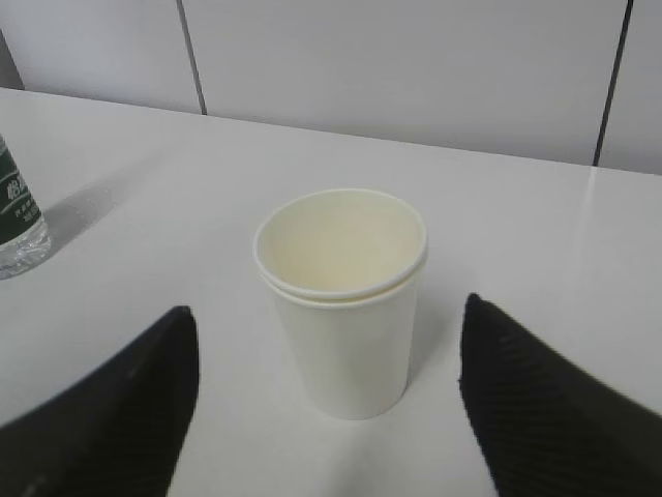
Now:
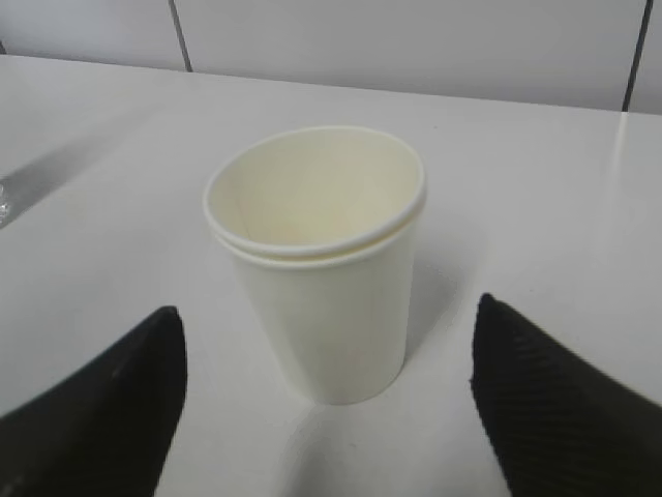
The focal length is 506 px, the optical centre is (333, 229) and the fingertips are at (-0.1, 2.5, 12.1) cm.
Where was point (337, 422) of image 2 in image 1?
[350, 435]
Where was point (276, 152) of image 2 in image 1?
[306, 208]
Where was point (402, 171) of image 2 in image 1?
[409, 228]
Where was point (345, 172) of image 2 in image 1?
[361, 227]
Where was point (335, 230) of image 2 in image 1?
[351, 274]
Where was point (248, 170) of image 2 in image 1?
[284, 225]
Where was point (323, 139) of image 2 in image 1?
[344, 198]
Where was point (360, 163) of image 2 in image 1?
[373, 220]
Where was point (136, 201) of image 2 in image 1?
[165, 238]
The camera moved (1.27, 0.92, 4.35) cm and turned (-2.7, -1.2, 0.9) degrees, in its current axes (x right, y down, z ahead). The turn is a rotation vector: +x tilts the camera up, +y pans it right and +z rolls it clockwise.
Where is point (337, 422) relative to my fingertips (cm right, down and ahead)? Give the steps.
In image 1: (350, 435)
Lens distortion: small
Corrected for the turn = (350, 435) rotated by (2.7, 1.2, -0.9) degrees = (363, 408)
Disparity in x = 363 - 337 = 26 px
Pixels from centre = 363 - 333 = 30 px
Depth = (focal length * move right - pixels from centre * move ahead) / disparity = (506 * 1.27 - 30 * 4.35) / 26 = (642.62 - 130.5) / 26 = 512.12 / 26 = 19.7 cm
Right of the camera = (x - centre x) * depth / focal length = (337 - 333) * 19.7 / 506 = 0.2 cm
Down from the camera = (y - centre y) * depth / focal length = (422 - 229) * 19.7 / 506 = 7.5 cm
From the fingertips = (right, down, depth) - fingertips = (0.2, 7.5, 19.7) - (-0.1, 2.5, 12.1) = (0.3, 5.0, 7.6) cm
Would the fingertips close on that exact spot? no
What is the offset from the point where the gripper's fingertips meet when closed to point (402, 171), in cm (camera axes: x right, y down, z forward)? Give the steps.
In image 1: (409, 228)
Lens distortion: small
Corrected for the turn = (409, 228) rotated by (2.7, 1.2, -0.9) degrees = (420, 203)
Disparity in y = 203 - 171 = 32 px
Pixels from centre = 203 - 229 = -26 px
Depth = (focal length * move down - pixels from centre * move ahead) / disparity = (506 * 0.92 - (-26) * 4.35) / 32 = (465.52 - (-113.1)) / 32 = 578.62 / 32 = 18.1 cm
Right of the camera = (x - centre x) * depth / focal length = (402 - 333) * 18.1 / 506 = 2.5 cm
Down from the camera = (y - centre y) * depth / focal length = (171 - 229) * 18.1 / 506 = -2.1 cm
From the fingertips = (right, down, depth) - fingertips = (2.5, -2.1, 18.1) - (-0.1, 2.5, 12.1) = (2.6, -4.6, 6.0) cm
Would the fingertips close on that exact spot? no
